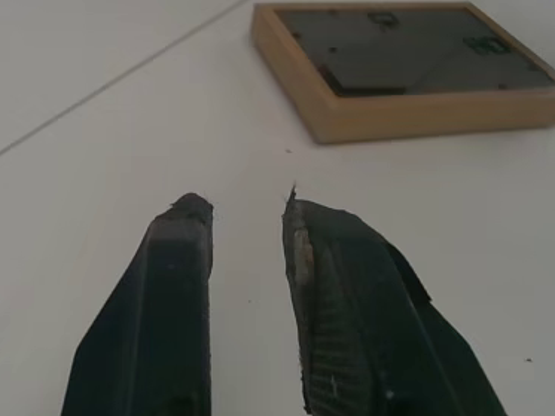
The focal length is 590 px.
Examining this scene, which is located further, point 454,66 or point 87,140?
point 454,66

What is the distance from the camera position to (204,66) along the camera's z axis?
1.153 ft

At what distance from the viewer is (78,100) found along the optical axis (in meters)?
0.300

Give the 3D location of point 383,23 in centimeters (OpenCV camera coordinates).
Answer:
(6.6, -11.8, 38.0)

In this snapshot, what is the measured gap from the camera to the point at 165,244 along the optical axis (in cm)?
8.0

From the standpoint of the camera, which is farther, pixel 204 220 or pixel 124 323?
pixel 204 220

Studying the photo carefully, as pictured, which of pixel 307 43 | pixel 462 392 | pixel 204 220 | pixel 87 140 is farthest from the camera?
pixel 307 43

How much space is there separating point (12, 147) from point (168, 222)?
0.687 feet

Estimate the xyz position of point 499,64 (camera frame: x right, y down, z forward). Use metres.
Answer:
(0.131, -0.086, 0.366)

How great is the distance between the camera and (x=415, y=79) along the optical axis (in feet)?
1.075

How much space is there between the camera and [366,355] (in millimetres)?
66

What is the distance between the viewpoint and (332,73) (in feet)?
1.030

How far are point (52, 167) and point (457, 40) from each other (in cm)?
26.0

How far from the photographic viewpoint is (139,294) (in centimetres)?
7.1

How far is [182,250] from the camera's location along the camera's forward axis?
0.259 feet

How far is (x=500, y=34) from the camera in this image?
15.75 inches

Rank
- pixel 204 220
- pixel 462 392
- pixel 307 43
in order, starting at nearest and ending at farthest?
pixel 462 392 → pixel 204 220 → pixel 307 43

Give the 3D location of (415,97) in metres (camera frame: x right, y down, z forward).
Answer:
(0.071, -0.058, 0.318)

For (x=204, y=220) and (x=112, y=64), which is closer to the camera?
(x=204, y=220)

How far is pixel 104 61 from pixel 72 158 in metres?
0.091

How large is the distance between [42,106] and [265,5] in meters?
0.159

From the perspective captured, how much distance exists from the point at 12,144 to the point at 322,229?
0.227m

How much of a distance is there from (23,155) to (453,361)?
0.239 m
